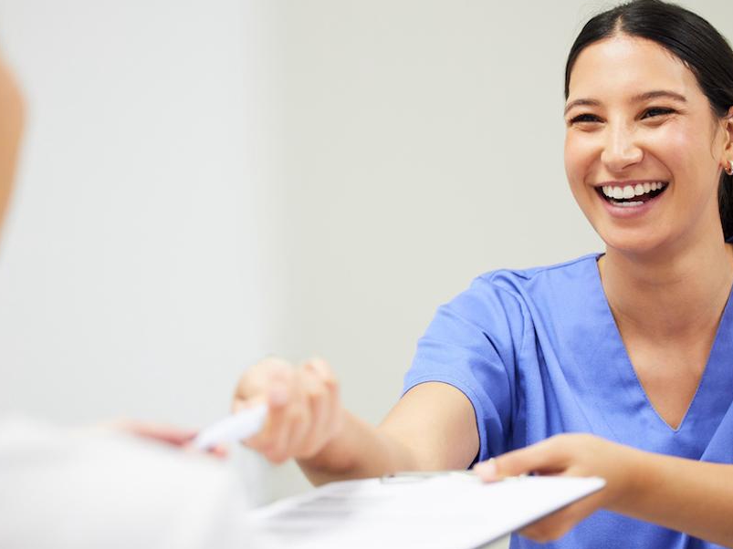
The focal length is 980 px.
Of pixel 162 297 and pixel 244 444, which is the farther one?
pixel 162 297

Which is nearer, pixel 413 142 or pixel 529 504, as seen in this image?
pixel 529 504

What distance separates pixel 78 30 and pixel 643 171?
1112mm

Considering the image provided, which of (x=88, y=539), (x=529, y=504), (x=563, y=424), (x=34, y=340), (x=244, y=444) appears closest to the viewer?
(x=88, y=539)

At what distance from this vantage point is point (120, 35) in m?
1.80

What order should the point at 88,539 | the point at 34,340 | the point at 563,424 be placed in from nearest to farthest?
the point at 88,539 < the point at 563,424 < the point at 34,340

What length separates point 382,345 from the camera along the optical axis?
1844 mm

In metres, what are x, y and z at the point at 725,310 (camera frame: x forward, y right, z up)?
(1.15, 0.42, -0.04)

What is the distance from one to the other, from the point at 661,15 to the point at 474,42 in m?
0.76

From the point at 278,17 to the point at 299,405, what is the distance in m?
1.20

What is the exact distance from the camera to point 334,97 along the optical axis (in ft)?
6.06

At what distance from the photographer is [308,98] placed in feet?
6.02

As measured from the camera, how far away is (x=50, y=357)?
5.80ft

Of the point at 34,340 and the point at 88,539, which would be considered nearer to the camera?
the point at 88,539

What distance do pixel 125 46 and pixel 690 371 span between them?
1174 millimetres

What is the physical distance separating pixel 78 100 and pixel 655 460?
52.8 inches

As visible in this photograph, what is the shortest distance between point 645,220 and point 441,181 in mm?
775

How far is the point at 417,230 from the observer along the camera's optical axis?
1863 mm

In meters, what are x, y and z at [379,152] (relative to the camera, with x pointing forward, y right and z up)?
(1.86, 0.02, 0.23)

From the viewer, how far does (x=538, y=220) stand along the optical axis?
1908mm

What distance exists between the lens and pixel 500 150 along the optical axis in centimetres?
189

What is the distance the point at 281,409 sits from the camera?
76 cm

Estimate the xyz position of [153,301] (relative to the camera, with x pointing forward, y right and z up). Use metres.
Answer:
(1.79, -0.39, -0.05)
